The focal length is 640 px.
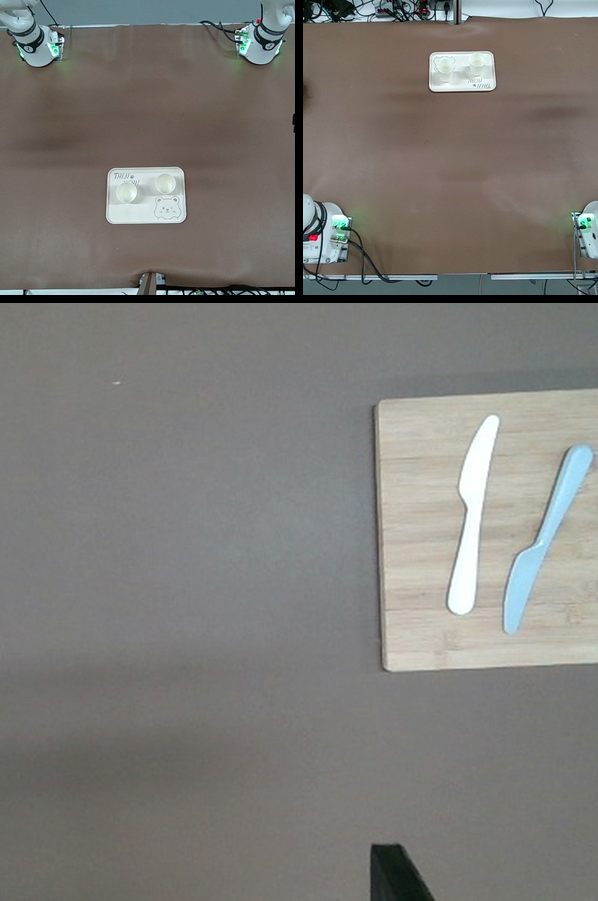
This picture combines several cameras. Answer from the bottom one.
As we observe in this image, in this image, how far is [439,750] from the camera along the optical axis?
600 millimetres

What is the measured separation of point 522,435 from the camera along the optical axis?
1.915ft

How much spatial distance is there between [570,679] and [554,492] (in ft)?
0.554

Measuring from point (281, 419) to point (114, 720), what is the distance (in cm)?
31.2

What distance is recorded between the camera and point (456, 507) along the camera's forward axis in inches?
22.84

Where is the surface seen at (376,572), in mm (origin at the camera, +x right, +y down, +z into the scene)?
(68, -26, 587)

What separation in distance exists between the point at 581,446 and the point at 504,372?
92 mm

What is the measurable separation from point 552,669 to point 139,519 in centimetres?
39.9

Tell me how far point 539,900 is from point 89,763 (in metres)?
0.442

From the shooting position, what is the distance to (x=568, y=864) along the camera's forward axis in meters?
0.617

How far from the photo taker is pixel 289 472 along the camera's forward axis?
57.6 cm

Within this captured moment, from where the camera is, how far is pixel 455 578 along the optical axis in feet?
1.910

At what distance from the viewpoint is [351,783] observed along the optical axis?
59.4cm

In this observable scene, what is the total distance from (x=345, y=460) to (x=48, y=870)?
0.470m

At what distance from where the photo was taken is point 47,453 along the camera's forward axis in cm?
55.4

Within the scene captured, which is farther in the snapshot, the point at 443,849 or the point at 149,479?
the point at 443,849

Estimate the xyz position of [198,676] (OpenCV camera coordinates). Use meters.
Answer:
(-0.093, 0.068, 0.576)

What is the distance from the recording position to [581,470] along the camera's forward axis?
587 millimetres

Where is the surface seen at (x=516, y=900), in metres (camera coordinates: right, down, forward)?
(0.203, 0.281, 0.614)

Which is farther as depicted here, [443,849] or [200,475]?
[443,849]
